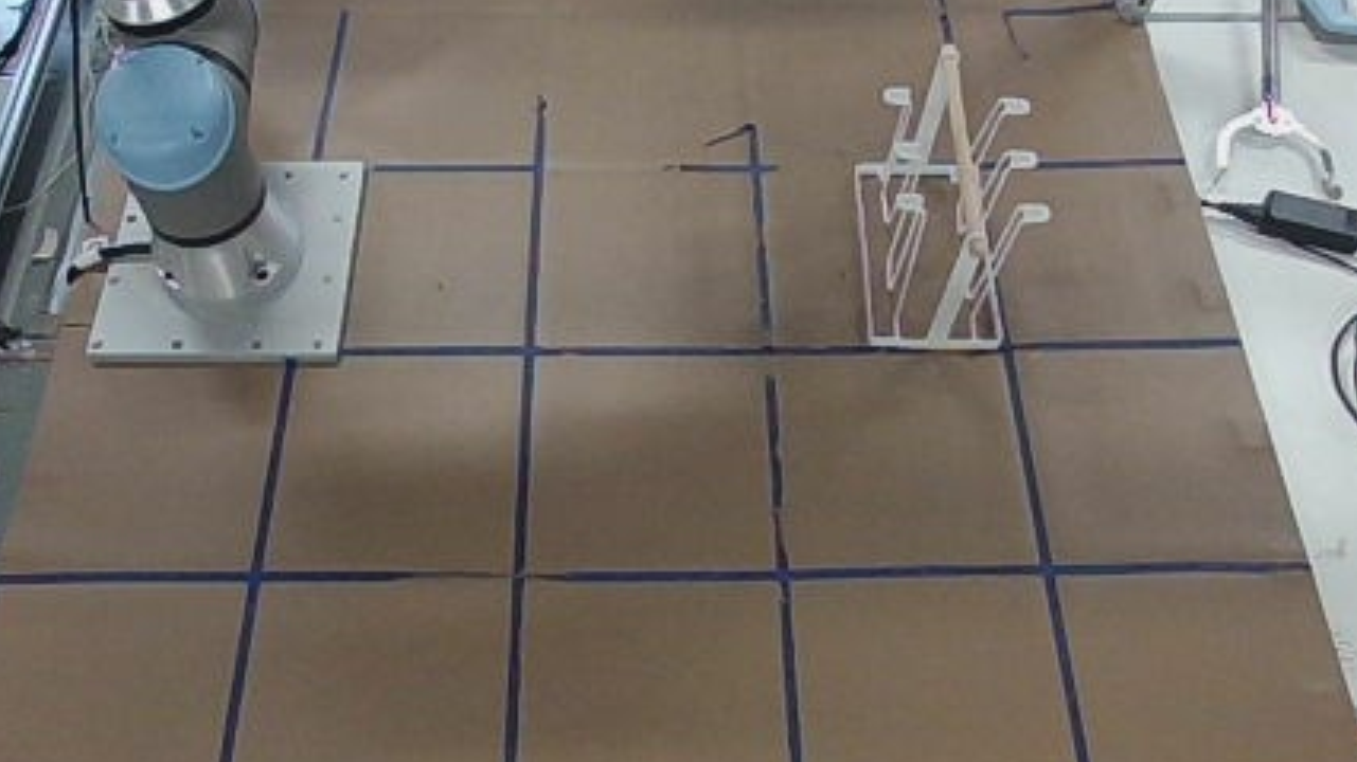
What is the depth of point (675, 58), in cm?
138.7
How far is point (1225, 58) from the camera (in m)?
1.48
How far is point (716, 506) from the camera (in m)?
1.10
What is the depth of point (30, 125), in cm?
221.8
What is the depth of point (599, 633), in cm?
103.7
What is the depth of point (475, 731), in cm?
99.7
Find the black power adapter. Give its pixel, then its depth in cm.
(1288, 214), 133.7 cm
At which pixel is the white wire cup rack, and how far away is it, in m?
(920, 290), 1.202 m
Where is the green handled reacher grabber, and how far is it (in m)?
(1269, 115), 1.404 m
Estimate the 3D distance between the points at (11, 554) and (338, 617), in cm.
31.5
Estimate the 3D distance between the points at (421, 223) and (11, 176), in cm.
135.6
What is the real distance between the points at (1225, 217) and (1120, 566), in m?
0.52
